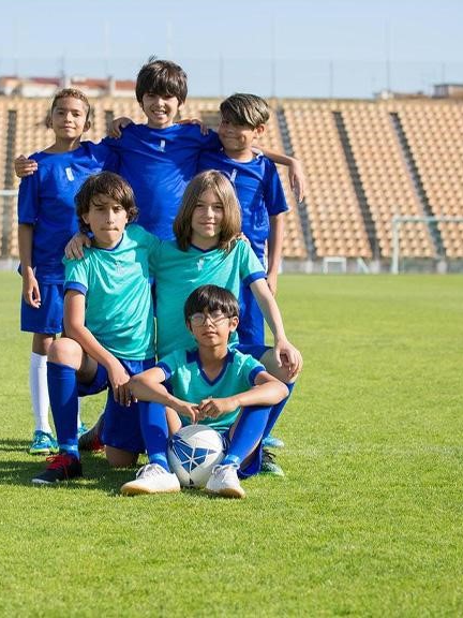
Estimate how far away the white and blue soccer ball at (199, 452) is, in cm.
530.5
